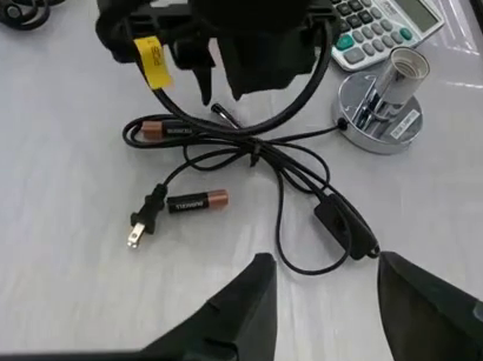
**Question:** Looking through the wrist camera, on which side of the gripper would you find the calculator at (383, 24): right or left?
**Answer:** Right.

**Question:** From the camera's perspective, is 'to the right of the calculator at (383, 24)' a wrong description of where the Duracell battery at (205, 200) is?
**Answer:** Yes.

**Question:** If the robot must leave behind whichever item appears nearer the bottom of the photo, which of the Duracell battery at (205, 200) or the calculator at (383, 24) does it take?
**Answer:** The calculator.

